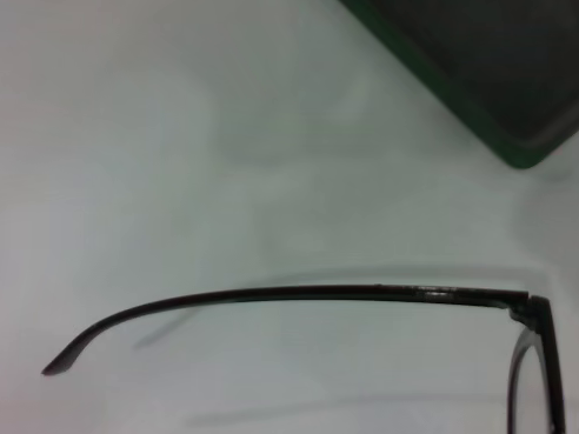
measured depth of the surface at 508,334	26 cm
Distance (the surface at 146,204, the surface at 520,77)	15 cm
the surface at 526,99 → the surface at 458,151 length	3 cm
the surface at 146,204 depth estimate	28 cm
